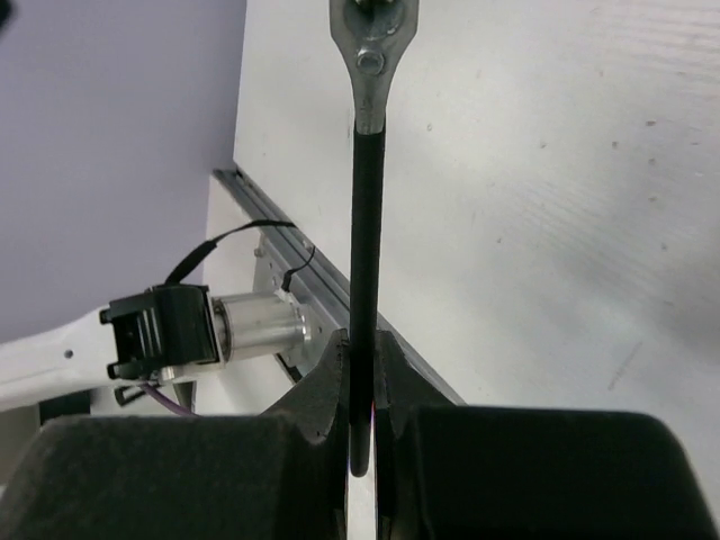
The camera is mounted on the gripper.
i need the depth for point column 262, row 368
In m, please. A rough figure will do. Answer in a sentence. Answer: The estimated depth of point column 262, row 368 from the camera is 0.56 metres.
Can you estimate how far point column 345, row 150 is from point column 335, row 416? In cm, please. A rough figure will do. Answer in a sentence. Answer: Point column 335, row 416 and point column 345, row 150 are 32 centimetres apart.
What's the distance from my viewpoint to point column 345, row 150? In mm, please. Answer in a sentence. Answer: Relative to the camera, point column 345, row 150 sits at a depth of 368 millimetres.
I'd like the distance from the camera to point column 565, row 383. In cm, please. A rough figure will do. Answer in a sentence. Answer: Point column 565, row 383 appears at a camera distance of 23 centimetres.
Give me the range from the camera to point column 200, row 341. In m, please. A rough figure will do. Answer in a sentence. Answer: The z-distance from the camera to point column 200, row 341 is 0.36 metres.
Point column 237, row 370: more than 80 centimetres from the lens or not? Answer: No
